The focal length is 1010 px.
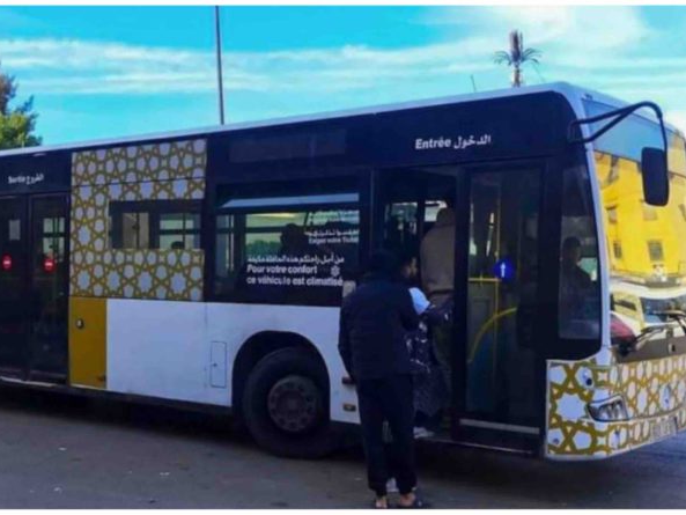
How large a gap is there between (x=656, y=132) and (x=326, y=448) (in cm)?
341

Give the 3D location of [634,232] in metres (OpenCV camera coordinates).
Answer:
(1.94, -0.17, 6.78)

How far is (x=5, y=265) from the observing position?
1008cm

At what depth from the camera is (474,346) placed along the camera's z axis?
6.94m

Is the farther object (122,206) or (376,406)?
(122,206)

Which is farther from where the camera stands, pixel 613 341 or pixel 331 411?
pixel 331 411

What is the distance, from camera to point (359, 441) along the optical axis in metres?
7.94

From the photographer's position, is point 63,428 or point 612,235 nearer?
point 612,235

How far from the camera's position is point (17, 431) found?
9.24 meters

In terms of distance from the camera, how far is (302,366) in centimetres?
786

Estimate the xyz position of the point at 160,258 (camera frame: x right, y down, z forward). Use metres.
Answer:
(-1.60, 0.01, 8.76)

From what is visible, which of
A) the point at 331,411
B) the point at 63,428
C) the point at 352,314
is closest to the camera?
the point at 352,314

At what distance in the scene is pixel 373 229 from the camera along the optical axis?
24.4ft

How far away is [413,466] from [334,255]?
1884 millimetres

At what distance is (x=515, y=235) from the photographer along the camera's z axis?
6.73 metres

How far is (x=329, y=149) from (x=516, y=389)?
236 cm

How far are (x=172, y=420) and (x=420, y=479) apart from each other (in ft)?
11.3

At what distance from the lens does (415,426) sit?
282 inches

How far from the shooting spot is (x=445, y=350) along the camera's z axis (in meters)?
7.12

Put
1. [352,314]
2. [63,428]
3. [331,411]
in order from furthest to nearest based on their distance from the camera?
[63,428], [331,411], [352,314]

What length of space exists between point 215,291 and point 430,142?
232 cm

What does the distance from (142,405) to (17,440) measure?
6.75 feet

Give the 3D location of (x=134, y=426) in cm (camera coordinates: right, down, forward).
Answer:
(-198, 161, 955)
